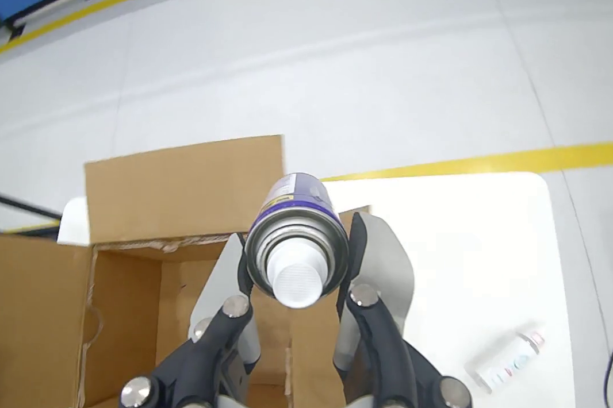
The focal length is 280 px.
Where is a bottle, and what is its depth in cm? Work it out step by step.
Location: (297, 247)
Endpoints: (247, 264), (340, 221)
Size in the image = sqrt((340 - 247)^2 + (264 - 221)^2) = 102 px
Physical size: about 3.8 cm
Depth = focal length * physical size / size in the image = 280 * 3.8 / 102 = 10.4 cm
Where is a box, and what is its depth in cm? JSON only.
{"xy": [64, 323], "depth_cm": 37.3}
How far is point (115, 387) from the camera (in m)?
0.42
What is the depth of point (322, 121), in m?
1.24
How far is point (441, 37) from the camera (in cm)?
123.4
